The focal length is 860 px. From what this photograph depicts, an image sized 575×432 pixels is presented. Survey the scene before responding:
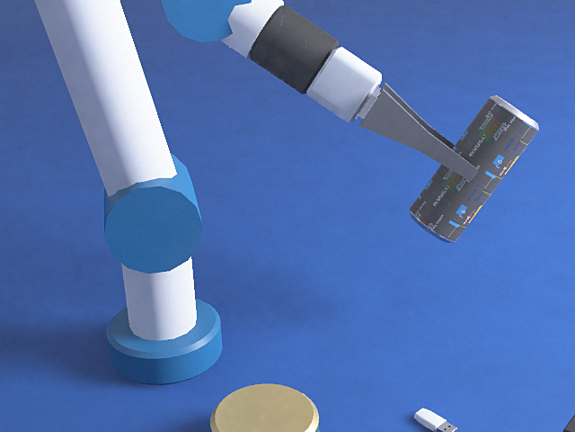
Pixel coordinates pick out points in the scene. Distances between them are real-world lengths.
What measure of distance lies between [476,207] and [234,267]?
29.6cm

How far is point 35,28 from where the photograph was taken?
6.617ft

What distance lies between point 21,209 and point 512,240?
0.616 meters

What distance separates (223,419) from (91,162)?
26.41 inches

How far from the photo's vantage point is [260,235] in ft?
3.352

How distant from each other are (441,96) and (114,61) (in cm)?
91.2

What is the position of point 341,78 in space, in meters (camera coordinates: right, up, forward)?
(0.048, 0.121, 0.755)

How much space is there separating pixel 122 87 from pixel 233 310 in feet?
0.964

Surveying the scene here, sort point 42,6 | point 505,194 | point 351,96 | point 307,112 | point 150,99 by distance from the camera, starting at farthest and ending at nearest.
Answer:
point 307,112
point 505,194
point 351,96
point 150,99
point 42,6

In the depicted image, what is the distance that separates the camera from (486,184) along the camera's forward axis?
0.768m

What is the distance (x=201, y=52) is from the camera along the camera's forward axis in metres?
1.777

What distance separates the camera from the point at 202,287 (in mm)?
916

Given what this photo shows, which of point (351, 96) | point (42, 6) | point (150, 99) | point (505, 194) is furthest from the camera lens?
point (505, 194)

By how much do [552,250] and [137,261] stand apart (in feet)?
1.617

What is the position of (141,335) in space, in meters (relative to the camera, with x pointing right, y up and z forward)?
(-0.131, -0.107, 0.768)

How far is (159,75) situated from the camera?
64.51 inches

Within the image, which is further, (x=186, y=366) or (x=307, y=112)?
(x=307, y=112)

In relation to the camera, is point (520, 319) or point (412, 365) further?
point (520, 319)

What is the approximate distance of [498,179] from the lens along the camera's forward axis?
771 mm

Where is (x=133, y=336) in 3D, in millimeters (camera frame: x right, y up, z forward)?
(-139, -108, 773)

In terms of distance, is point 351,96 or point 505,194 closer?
point 351,96

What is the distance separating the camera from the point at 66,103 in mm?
1496

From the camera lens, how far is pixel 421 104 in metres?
1.436
